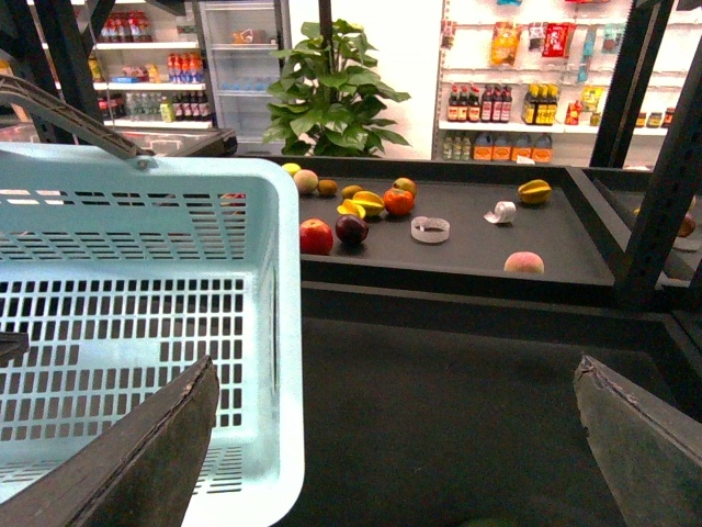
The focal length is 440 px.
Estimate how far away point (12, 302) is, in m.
0.456
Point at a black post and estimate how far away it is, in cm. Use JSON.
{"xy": [669, 187], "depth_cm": 67.9}
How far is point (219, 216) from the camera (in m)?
0.397
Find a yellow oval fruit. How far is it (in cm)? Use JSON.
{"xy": [370, 202], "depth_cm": 128.3}
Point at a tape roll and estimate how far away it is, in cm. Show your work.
Pixel: (430, 230)
Endpoints: (410, 230), (449, 230)
Span in pixels = 449 - 410 = 39 px
Real span ≈ 10.4 cm
Depth = focal length × real span / span in pixels = 440 × 10.4 / 39 = 117.3 cm
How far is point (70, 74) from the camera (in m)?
0.768
